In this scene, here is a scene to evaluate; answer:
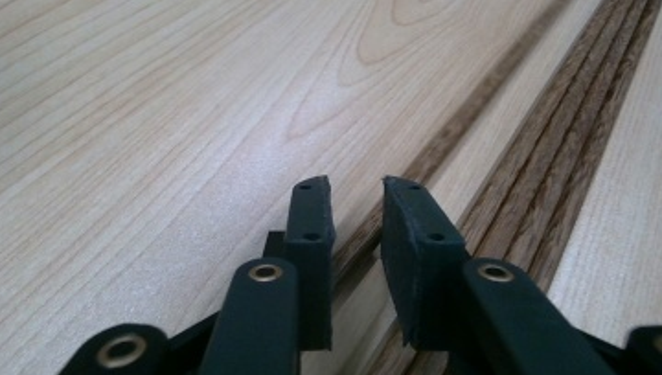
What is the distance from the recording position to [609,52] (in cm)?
16.6

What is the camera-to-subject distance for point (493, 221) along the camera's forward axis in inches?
4.85

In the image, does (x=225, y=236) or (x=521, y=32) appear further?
(x=521, y=32)

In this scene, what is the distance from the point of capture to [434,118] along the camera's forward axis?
14.4 centimetres

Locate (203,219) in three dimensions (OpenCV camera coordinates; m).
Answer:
(-0.037, 0.009, 0.113)

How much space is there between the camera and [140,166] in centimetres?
12.0

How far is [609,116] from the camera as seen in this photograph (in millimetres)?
152

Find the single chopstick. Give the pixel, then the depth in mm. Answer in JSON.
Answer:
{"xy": [469, 116], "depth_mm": 146}

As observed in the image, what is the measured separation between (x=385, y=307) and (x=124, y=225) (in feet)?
0.25

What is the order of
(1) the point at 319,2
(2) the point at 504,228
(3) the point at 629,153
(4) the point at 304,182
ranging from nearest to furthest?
1. (4) the point at 304,182
2. (2) the point at 504,228
3. (3) the point at 629,153
4. (1) the point at 319,2

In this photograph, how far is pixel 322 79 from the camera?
147 millimetres

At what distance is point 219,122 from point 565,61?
0.458ft

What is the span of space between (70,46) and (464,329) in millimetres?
159

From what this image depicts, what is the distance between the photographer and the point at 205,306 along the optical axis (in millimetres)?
101

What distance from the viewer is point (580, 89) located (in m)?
0.15

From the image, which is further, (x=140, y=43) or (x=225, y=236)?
(x=140, y=43)

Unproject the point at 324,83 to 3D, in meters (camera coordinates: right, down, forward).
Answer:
(-0.003, -0.038, 0.146)

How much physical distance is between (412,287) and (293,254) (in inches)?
0.92
